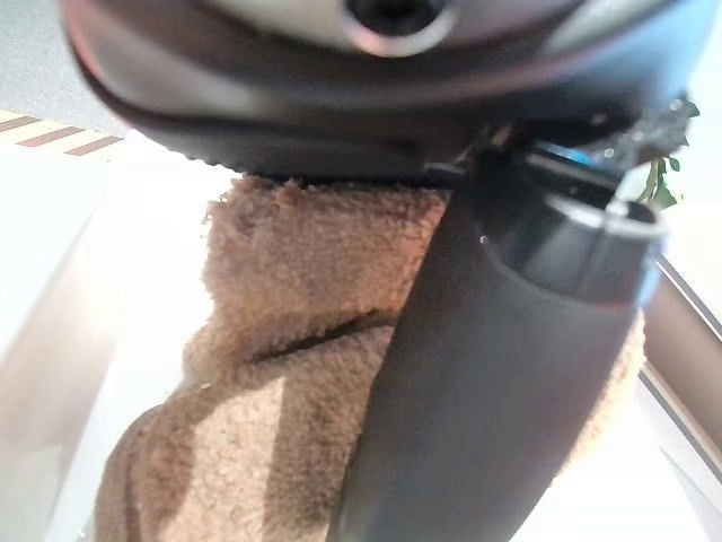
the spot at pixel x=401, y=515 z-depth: 0.068 m
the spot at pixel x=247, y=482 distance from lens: 0.076 m
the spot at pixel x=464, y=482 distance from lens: 0.062 m
